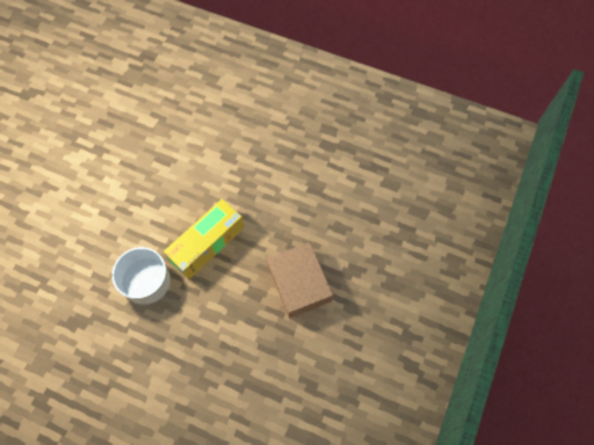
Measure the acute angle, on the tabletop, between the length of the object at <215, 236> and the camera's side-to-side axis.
46 deg
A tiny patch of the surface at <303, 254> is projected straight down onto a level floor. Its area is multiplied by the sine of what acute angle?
90 deg
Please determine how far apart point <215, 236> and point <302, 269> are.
0.179m
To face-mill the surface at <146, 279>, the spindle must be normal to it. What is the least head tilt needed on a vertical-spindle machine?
0 deg
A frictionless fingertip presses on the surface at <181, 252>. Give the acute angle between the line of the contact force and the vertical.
0 deg
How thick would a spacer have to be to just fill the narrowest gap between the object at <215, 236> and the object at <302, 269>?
0.092m
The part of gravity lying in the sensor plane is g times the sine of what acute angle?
22 deg
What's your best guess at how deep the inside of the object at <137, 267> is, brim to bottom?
0.053m
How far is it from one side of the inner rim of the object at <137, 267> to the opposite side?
0.096m
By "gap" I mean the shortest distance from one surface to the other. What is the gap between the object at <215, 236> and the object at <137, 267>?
0.009m
